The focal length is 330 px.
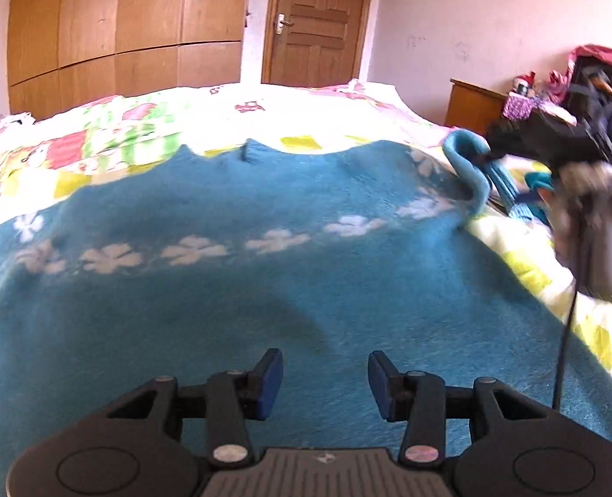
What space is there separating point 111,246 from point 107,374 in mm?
128

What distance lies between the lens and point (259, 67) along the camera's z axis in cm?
235.6

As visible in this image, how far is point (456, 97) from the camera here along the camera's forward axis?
1303mm

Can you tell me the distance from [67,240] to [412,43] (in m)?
2.62

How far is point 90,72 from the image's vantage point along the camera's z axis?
1476mm

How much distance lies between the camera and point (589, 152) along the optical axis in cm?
15.2

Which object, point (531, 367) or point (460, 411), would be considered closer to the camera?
point (460, 411)

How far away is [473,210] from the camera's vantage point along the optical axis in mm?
320

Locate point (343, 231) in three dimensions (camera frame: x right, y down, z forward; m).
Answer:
(0.032, -0.014, 0.275)

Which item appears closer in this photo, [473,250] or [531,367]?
[531,367]

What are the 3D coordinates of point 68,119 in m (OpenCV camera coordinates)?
(-0.603, -0.346, 0.618)

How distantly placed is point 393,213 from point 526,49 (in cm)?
181.4

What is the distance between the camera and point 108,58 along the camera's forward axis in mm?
1482

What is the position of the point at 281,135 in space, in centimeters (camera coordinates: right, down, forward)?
(-3.8, -17.1, 47.3)

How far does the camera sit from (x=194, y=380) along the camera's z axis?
0.15 meters

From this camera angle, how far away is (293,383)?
0.523 feet

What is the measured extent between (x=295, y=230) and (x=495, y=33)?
2.04m

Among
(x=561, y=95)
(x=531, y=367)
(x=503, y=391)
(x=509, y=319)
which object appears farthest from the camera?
(x=561, y=95)

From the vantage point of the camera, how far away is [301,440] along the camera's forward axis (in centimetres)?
13.3

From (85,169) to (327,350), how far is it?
0.42m

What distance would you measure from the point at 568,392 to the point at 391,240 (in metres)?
0.18

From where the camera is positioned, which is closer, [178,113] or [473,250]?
[473,250]

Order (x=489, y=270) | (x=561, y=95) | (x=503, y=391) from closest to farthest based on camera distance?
(x=503, y=391) < (x=489, y=270) < (x=561, y=95)
